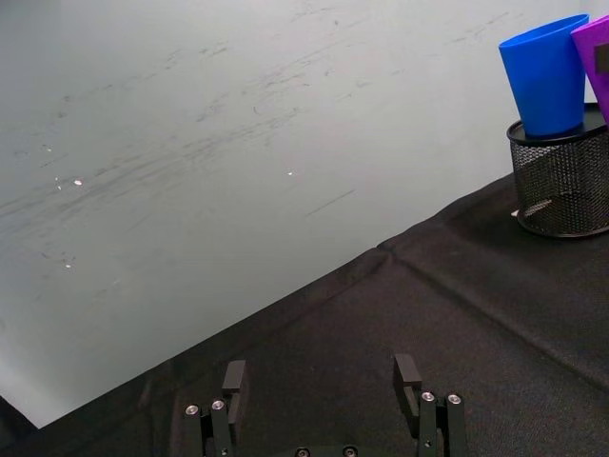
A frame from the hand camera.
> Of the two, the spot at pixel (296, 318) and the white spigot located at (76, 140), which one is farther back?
not in the image
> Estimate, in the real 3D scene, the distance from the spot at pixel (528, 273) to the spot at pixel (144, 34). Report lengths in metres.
0.592
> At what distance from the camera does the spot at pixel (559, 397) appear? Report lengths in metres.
0.223
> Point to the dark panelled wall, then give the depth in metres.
not visible
